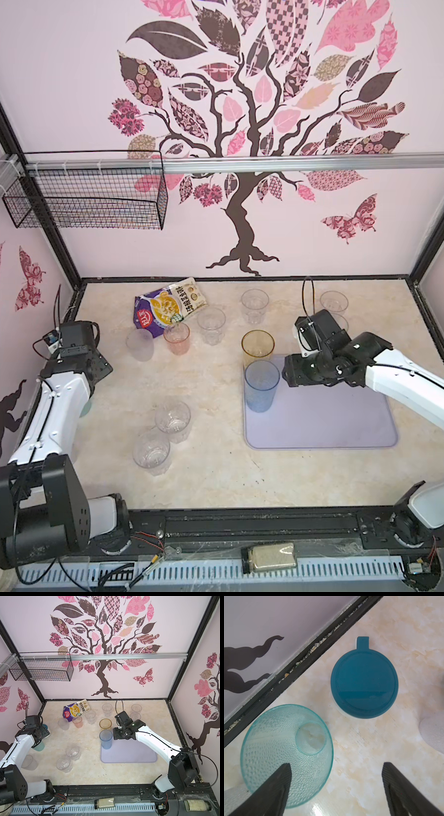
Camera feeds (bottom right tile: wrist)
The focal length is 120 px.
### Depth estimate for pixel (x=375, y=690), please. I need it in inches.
~5.8 in

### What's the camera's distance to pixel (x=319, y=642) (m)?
~0.295 m

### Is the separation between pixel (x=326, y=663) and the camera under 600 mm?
yes

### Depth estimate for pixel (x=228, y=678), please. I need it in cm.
~21.1 cm

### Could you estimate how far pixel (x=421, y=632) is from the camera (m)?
~0.246 m

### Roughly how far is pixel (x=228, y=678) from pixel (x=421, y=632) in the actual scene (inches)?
~14.9 in

